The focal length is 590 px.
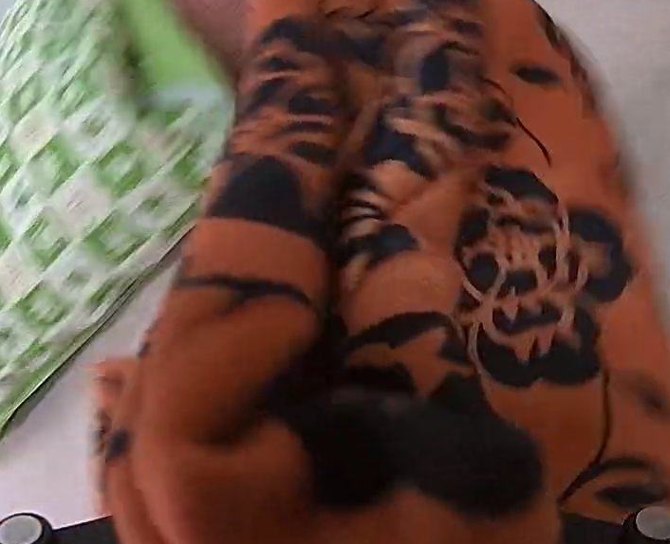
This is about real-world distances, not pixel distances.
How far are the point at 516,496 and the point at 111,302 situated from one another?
1.338ft

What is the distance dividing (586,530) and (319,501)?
45 mm

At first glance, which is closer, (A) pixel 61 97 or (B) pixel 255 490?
(B) pixel 255 490

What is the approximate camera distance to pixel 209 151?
0.38m

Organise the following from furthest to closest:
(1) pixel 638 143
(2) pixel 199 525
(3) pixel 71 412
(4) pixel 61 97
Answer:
(3) pixel 71 412 > (4) pixel 61 97 > (1) pixel 638 143 > (2) pixel 199 525

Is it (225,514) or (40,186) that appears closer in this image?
(225,514)

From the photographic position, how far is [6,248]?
0.40m

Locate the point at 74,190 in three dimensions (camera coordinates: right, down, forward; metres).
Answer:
(-0.184, -0.055, 0.380)

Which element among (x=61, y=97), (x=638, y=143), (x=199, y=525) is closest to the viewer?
(x=199, y=525)

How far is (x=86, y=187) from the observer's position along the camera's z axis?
378mm

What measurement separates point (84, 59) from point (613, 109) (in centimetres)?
35.7

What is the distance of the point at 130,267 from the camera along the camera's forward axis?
41.0 centimetres

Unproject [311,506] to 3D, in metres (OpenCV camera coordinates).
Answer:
(-0.003, 0.027, 0.063)

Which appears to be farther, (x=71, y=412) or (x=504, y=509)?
(x=71, y=412)

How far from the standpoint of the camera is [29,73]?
399mm

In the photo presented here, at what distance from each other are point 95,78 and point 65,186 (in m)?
0.08

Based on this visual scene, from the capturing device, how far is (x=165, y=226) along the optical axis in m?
0.40

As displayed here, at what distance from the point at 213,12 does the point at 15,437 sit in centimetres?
46.8

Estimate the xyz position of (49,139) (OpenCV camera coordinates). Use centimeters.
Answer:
(-20.8, -9.2, 37.8)

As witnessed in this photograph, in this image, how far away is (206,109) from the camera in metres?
0.39

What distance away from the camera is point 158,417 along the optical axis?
0.223ft

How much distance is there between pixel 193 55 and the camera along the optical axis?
0.42 metres
